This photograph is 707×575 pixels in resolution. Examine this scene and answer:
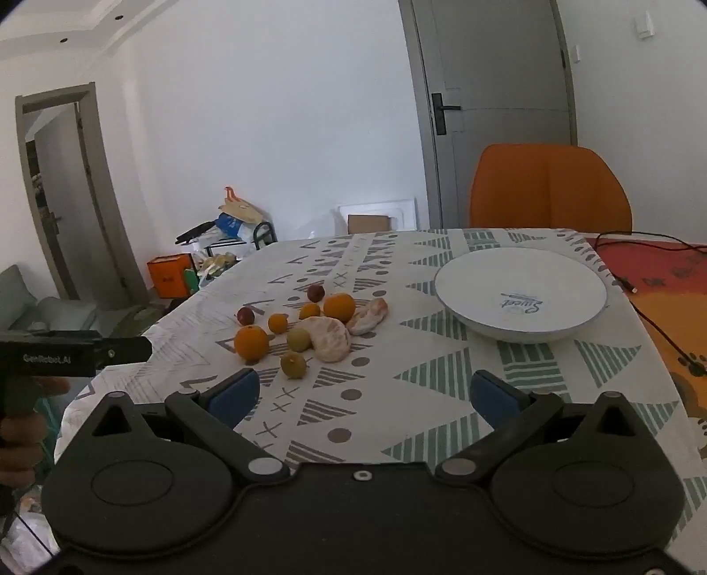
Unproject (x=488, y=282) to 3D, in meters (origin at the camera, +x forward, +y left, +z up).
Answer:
(0.405, -0.161, 0.012)

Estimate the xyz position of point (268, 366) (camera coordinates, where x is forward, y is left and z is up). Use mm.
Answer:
(344, 103, -81)

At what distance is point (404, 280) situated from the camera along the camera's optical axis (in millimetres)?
468

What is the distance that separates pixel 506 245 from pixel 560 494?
542mm

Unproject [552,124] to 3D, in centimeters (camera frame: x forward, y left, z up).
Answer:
(140.4, -102.0, 90.1)

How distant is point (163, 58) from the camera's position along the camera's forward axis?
1633 mm

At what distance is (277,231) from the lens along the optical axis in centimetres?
210.9

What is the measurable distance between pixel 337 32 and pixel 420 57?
19.49 inches

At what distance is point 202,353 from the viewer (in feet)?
1.24

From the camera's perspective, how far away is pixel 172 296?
242.0 cm

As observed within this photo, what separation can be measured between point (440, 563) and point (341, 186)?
1962 millimetres

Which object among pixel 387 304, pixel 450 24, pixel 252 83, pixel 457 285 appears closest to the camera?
pixel 457 285

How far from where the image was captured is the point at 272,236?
2.11 m

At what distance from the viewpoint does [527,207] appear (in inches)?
30.96

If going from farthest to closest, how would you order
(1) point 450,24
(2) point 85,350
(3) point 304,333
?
(1) point 450,24 → (3) point 304,333 → (2) point 85,350

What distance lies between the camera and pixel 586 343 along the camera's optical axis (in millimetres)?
284

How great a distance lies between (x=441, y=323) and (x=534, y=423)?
0.975ft

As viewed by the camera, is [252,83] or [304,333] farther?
[252,83]

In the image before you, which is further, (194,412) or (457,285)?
(457,285)

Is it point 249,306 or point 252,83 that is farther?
point 252,83

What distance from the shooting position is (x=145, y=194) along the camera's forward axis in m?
2.24

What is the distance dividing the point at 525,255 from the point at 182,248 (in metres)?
2.33

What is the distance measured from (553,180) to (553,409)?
90.8 centimetres
